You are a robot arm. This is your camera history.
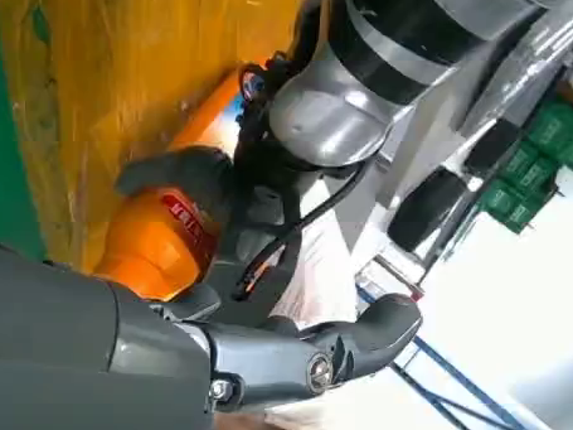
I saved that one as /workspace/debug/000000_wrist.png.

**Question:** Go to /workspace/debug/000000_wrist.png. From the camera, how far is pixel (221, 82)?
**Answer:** 0.514 meters.

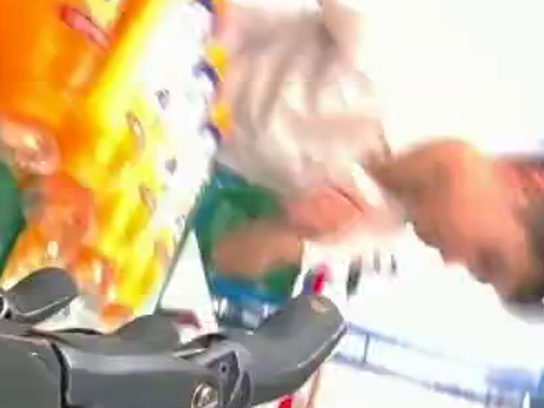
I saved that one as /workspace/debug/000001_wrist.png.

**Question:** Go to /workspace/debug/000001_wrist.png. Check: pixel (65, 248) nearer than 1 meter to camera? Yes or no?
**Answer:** Yes.

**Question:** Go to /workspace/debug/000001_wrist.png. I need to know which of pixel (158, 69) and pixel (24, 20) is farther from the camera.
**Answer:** Pixel (158, 69).

